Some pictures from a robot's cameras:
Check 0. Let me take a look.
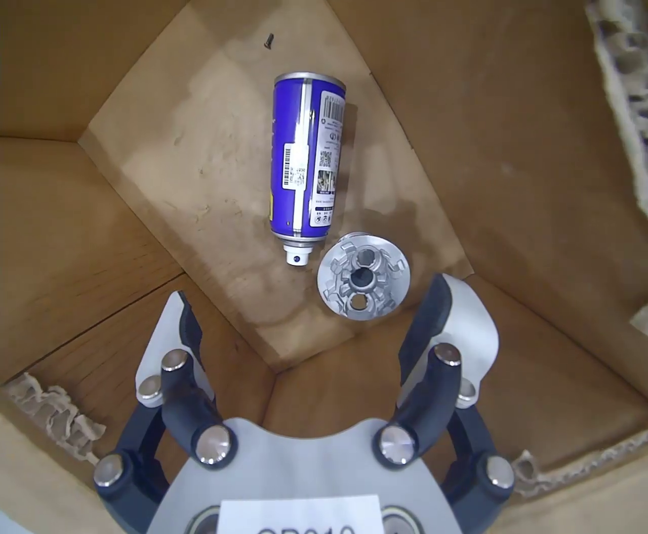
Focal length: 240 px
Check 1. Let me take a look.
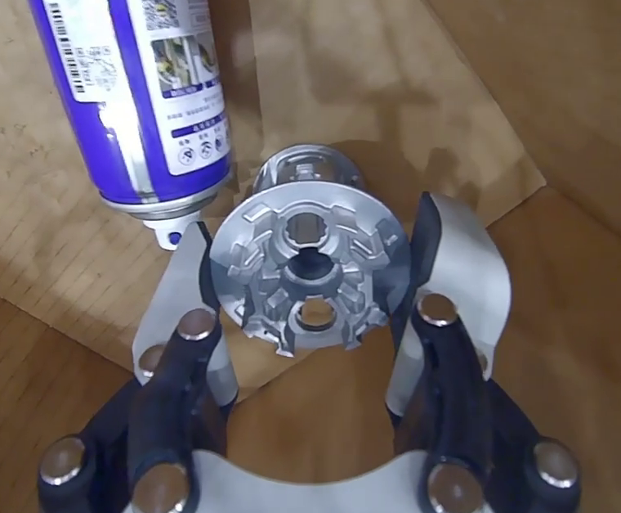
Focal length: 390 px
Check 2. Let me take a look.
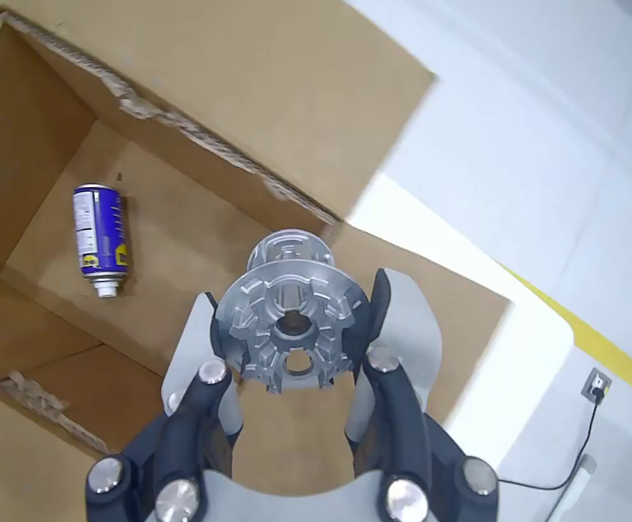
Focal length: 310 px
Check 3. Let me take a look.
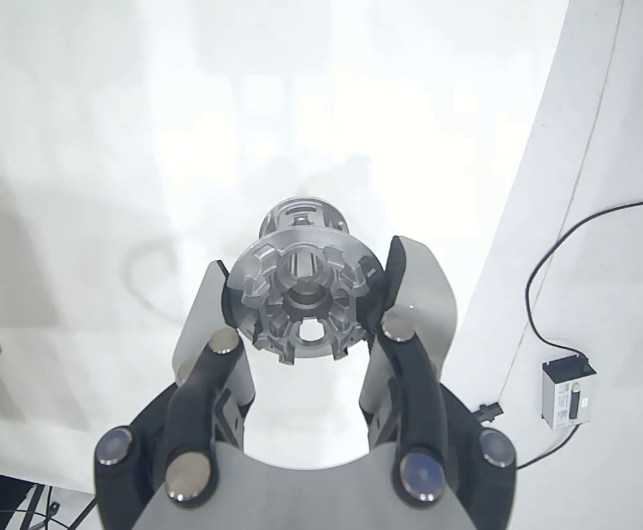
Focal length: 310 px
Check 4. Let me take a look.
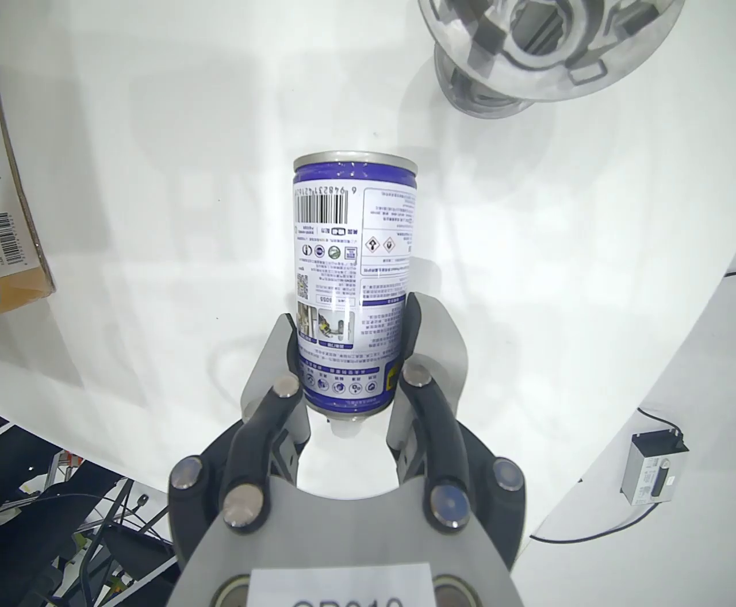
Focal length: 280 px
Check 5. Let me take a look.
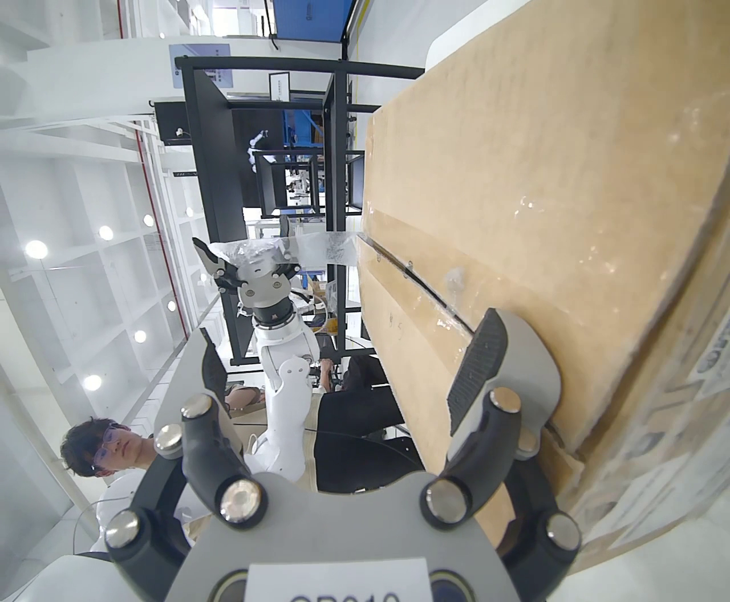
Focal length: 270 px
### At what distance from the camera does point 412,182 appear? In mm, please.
approx. 165 mm

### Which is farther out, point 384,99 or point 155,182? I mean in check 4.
point 155,182

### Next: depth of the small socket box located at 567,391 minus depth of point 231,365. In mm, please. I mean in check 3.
approx. 890 mm

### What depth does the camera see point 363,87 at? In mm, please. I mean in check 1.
approx. 137 mm

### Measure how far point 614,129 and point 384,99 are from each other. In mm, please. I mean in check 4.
approx. 88 mm

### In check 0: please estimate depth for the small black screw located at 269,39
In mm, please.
approx. 161 mm

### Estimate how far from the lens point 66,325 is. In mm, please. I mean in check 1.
approx. 204 mm

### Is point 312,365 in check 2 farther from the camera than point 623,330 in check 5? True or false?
true

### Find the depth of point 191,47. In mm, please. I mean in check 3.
approx. 152 mm

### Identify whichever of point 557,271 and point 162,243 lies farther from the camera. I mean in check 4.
point 162,243

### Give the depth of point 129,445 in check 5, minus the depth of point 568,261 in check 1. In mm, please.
701 mm

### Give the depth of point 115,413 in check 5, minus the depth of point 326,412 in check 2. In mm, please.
3318 mm

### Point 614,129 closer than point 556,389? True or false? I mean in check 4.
true

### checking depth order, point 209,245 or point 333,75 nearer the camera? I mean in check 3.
point 333,75

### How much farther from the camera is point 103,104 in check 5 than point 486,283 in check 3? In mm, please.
1575 mm

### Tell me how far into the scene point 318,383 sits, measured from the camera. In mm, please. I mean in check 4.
approx. 104 mm

